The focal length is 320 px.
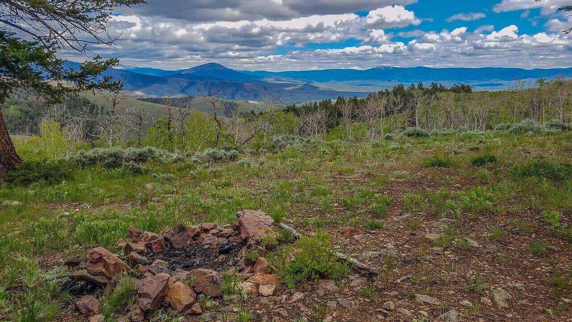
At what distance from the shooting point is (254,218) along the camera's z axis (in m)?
6.49

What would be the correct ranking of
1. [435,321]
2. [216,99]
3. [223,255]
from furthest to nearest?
[216,99]
[223,255]
[435,321]

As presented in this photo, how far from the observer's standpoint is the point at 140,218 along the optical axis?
7.40 metres

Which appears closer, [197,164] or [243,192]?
[243,192]

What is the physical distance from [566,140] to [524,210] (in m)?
10.1

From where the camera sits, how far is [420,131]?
22.7 meters

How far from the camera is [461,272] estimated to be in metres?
4.87

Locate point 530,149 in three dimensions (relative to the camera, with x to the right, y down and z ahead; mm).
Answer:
(9776, -456, 12727)

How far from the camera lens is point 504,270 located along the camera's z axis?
4.92 meters

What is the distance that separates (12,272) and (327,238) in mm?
4997

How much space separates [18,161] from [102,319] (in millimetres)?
10933

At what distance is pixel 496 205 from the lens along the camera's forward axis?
7.62m

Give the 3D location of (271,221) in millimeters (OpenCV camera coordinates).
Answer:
(-313, 1266, 6648)

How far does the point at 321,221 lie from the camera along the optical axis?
7211 mm

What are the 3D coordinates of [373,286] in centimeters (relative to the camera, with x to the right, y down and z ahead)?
(127, 181, 458)

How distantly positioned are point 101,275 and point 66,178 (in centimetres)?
819

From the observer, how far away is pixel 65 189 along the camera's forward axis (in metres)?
9.95

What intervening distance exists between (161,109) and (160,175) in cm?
3991

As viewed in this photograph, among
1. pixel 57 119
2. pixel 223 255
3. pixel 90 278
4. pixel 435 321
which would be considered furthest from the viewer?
pixel 57 119

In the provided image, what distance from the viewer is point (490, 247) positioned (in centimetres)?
571

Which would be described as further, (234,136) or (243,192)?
(234,136)

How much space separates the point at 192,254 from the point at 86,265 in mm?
1644
